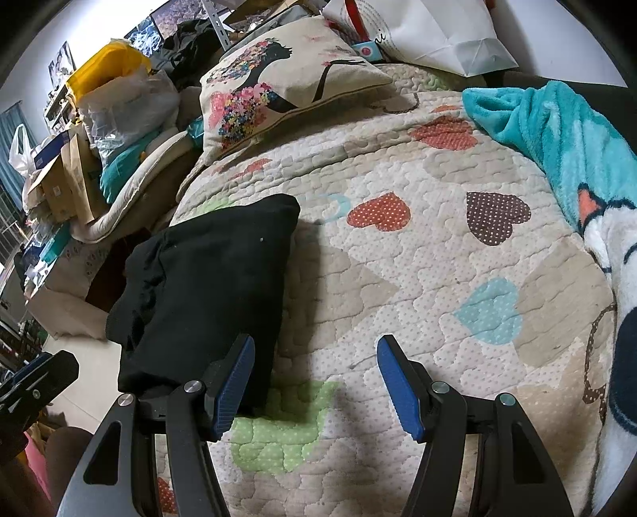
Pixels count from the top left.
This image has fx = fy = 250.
i need the depth for the spot at column 342, row 429
I need it in centimetres.
Somewhere near 12.9 cm.
I'm trying to figure out if the spot at column 495, row 119 or the spot at column 239, row 360 is closer to the camera. Which?
The spot at column 239, row 360.
is the spot at column 153, row 161 behind the spot at column 123, row 346 depth-wise
Yes or no?
yes
